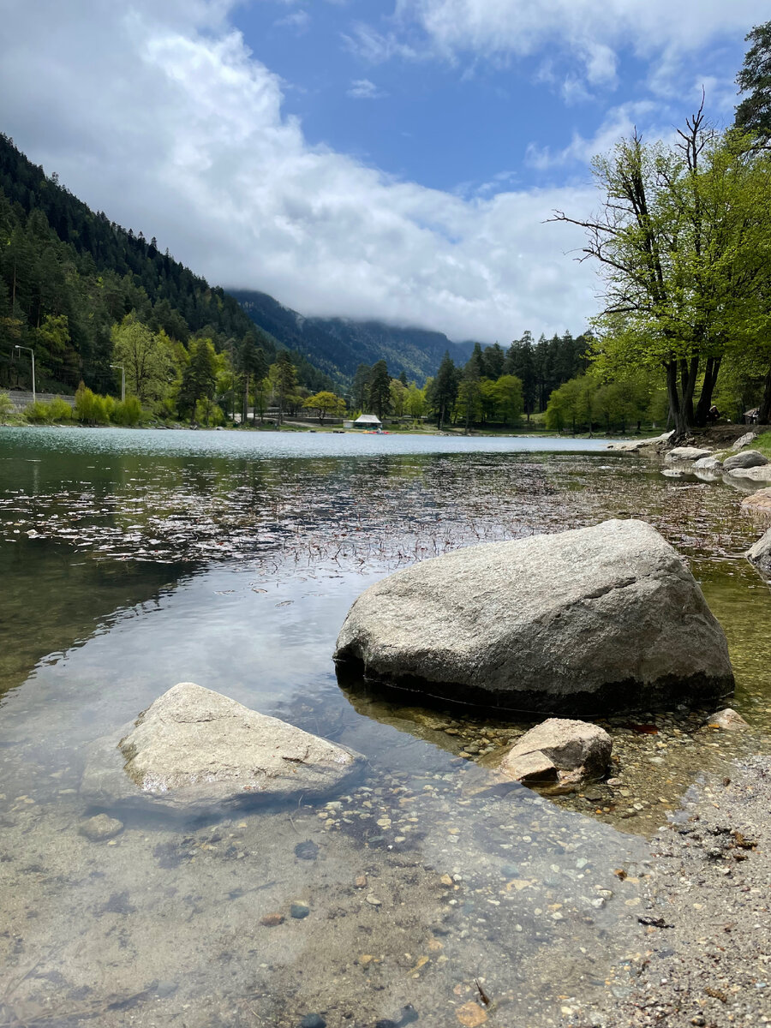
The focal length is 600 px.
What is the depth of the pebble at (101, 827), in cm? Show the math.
Endpoints: (79, 831), (123, 823)
Physical size ≈ 29.0 cm
Size in the image = √((123 − 79)² + (831 − 823)²) = 45 px
Distance from the camera = focal length × physical size ÷ size in the image = 600 × 29.0 ÷ 45 = 386.7 cm
